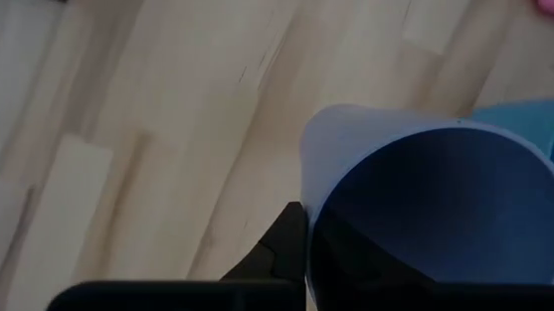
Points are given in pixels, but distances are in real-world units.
**Question:** how far is it the point at x=67, y=211 to the point at x=349, y=228
Answer in a sentence.
**Answer:** I'd say 10.6 inches.

**Question:** Now find how far the point at x=383, y=72 is from the point at x=392, y=100. Tell me briefly.
**Answer:** Best guess: 1.1 inches.

**Question:** How far does the point at x=29, y=112 lie from the point of view of this shot? Tell me briefly.
**Answer:** 9.8 inches, roughly.

**Question:** How far off is the point at x=358, y=249 from whoever took this picture? Tell me briefly.
**Answer:** Looks like 2.8 inches.

**Question:** Who's closer to the camera, the point at x=67, y=211 or the point at x=349, y=228? Answer in a sentence.
**Answer:** The point at x=349, y=228 sits closer.

**Question:** What's the camera depth reading for the point at x=383, y=72? Answer in a sentence.
**Answer:** It's about 11.1 inches away.

**Question:** What's the camera depth reading for the point at x=392, y=100? Tell me briefly.
**Answer:** Close to 11.3 inches.

